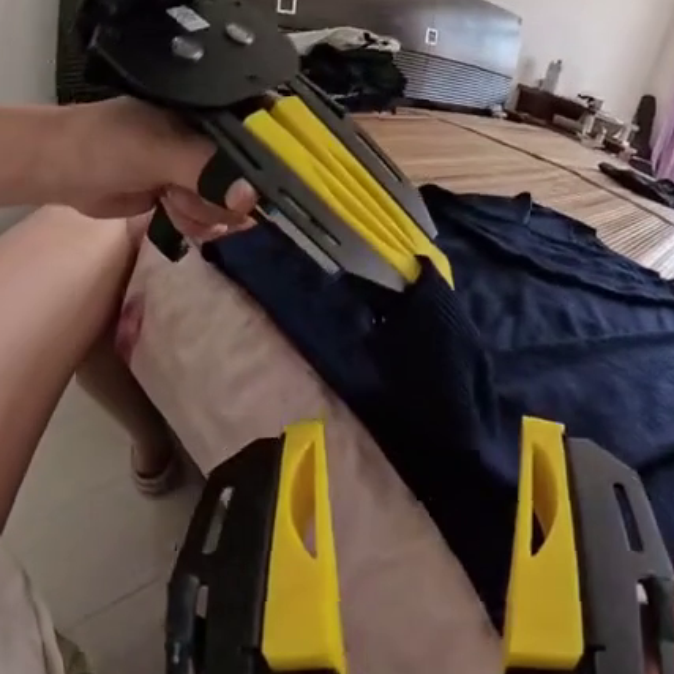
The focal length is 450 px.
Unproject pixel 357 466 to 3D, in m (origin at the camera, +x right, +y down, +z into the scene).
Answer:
(0.014, 0.096, 0.325)

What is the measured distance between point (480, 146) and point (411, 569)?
1361mm

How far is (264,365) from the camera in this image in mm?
416

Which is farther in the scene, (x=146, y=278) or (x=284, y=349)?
(x=146, y=278)

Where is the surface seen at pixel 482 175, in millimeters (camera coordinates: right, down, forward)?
(341, -400, 1019)

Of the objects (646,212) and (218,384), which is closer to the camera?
(218,384)

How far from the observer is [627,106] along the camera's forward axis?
3.719 meters

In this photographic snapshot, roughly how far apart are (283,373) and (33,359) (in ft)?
0.960

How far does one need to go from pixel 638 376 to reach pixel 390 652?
379mm

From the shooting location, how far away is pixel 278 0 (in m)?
1.499

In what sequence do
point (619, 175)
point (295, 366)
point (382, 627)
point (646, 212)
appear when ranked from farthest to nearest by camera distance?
point (619, 175) → point (646, 212) → point (295, 366) → point (382, 627)

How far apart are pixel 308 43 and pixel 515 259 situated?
1.145 metres

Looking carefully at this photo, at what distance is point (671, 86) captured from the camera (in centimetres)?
351.3

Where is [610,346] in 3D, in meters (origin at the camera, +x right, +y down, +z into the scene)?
(0.315, 0.007, 0.455)

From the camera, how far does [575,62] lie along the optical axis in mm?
2860

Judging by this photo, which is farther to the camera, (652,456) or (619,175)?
(619,175)

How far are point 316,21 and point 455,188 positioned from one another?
1291mm

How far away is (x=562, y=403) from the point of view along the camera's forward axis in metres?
0.363

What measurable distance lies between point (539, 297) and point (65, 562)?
108.7 centimetres

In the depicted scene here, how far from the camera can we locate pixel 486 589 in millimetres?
244

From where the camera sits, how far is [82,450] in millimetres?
1094

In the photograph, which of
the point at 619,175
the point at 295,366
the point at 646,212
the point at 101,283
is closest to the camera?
the point at 295,366

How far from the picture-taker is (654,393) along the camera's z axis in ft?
1.270
